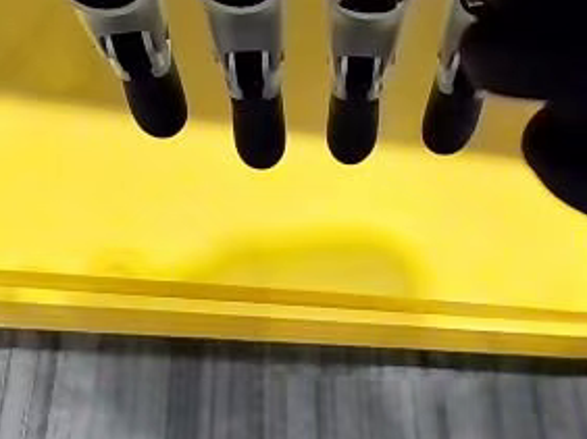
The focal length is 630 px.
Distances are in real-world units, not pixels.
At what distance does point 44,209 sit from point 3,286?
0.05m

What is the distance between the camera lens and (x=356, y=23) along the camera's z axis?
130mm

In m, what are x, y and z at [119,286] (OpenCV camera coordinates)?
(-0.093, 0.037, 0.361)

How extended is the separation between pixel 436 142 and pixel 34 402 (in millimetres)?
493

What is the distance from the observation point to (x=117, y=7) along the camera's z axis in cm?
11.7

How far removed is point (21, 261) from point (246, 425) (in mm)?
267

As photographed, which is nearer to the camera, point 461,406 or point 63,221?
point 63,221

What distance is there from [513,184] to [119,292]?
259 millimetres

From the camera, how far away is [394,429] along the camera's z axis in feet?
1.82

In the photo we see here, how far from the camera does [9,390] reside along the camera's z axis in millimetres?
552

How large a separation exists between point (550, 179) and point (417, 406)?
538 mm

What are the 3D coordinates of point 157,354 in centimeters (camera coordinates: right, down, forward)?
(-11.7, 11.9, 57.1)

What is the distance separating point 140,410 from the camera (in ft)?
1.81

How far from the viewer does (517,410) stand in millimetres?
570

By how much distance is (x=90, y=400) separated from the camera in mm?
551

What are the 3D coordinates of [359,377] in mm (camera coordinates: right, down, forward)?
(61, 146, 573)

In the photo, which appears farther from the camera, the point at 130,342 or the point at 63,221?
the point at 130,342

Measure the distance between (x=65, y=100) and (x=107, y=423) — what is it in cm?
27.9

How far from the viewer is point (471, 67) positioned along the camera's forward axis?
70 mm

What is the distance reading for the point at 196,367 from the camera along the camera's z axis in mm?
569
